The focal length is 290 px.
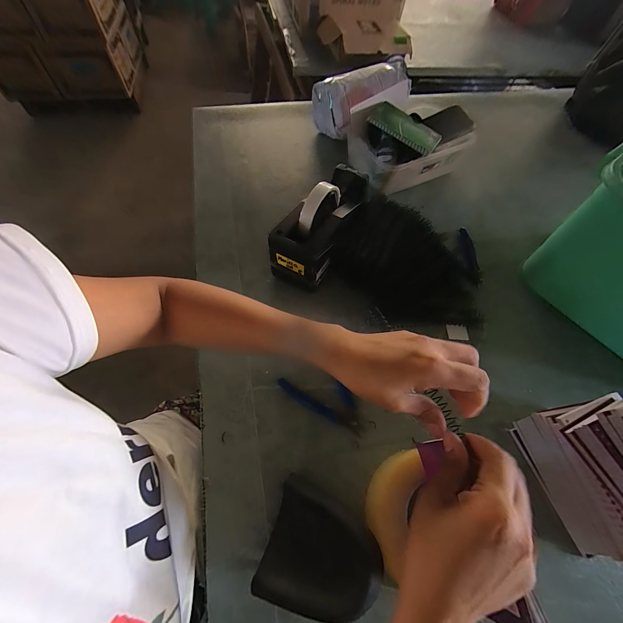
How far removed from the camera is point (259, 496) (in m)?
0.318

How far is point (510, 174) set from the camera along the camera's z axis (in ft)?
2.191

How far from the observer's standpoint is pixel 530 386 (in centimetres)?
39.4

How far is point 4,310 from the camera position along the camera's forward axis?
0.572 ft

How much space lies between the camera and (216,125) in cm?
67.3

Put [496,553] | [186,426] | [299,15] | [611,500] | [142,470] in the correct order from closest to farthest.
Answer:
[496,553]
[142,470]
[611,500]
[186,426]
[299,15]

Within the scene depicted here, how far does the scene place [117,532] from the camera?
18.4cm

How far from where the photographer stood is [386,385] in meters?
0.217

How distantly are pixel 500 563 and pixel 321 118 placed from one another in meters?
0.756

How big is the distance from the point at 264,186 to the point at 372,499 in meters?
0.559

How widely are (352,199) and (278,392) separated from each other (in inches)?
12.64

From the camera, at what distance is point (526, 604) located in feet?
0.623

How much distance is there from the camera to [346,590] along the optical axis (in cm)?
24.4

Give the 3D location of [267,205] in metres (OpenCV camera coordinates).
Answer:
(-0.086, -0.208, 0.563)

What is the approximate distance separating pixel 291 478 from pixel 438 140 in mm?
628

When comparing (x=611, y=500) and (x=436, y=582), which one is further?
(x=611, y=500)

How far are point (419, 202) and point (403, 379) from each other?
46.7 cm

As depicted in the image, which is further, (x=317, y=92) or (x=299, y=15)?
(x=299, y=15)

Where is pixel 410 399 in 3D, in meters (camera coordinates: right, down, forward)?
(0.079, 0.070, 0.228)

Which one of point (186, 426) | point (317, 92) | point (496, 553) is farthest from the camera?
point (317, 92)

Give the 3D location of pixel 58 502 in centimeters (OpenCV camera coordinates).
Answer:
(-14.4, 10.9, 16.3)

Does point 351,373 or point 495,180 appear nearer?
point 351,373

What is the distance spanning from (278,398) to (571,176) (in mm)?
832
